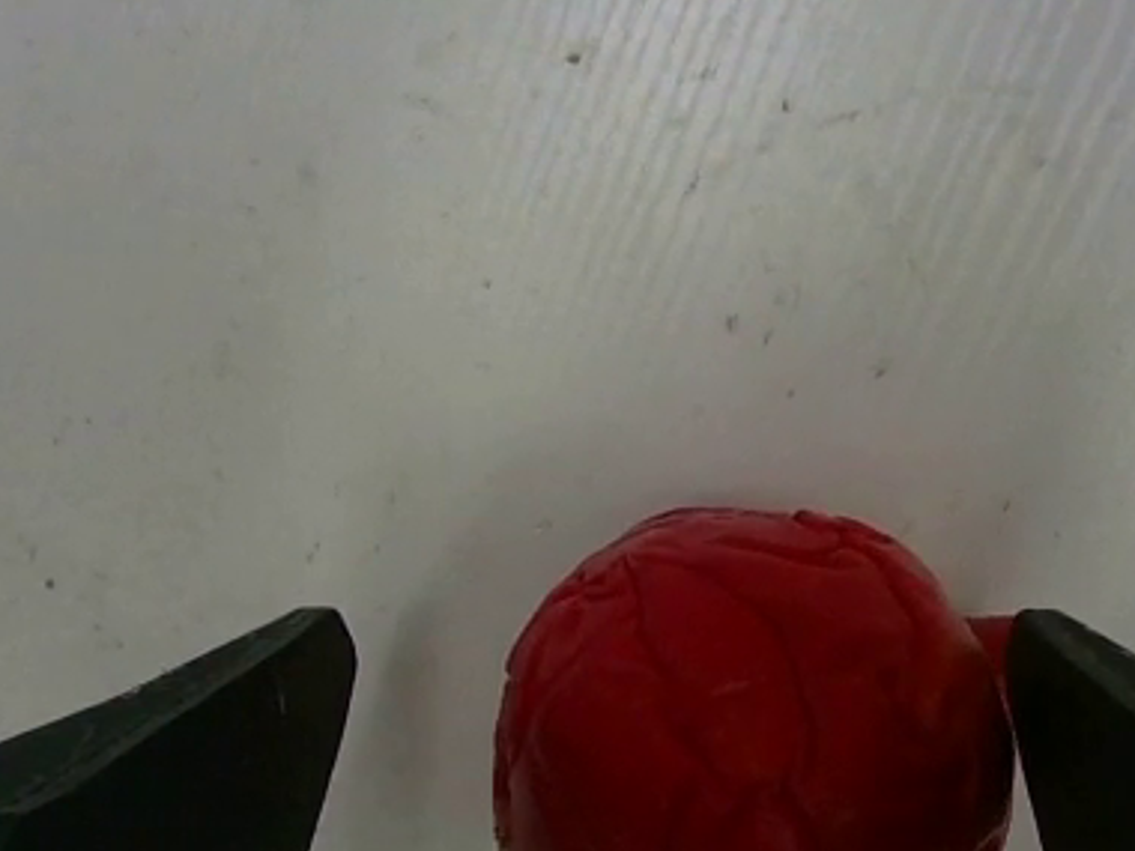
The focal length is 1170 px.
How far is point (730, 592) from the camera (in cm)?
13.7
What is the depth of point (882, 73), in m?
0.163
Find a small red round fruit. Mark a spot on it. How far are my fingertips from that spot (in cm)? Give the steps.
Where the fingertips would meet: at (672, 639), depth ≈ 14.9 cm
Small red round fruit: at (754, 777), depth ≈ 12.6 cm
Ahead = object depth - fingertip depth = 12.6 - 14.9 = -2.3 cm
Right of the fingertips ≈ 1.0 cm
Down from the fingertips ≈ 1.3 cm
Total distance = sqrt(ahead^2 + right^2 + down^2) = sqrt((-2.3)^2 + 1.0^2 + 1.3^2) = 2.8 cm
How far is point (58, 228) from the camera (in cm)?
17.3
